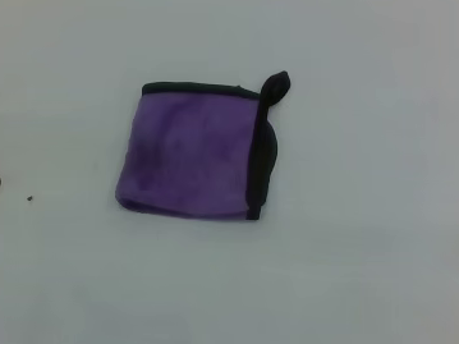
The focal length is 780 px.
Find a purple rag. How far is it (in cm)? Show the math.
Location: (202, 147)
Endpoints: (133, 126), (276, 154)
Size in pixels = sqrt((276 - 133)**2 + (154 - 126)**2) = 146 px
True size ~ 11.4 cm
Distance = focal length * true size / size in pixels = 780 * 11.4 / 146 = 60.9 cm
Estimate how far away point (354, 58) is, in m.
0.643
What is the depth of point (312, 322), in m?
0.520
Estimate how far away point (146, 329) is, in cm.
52.6
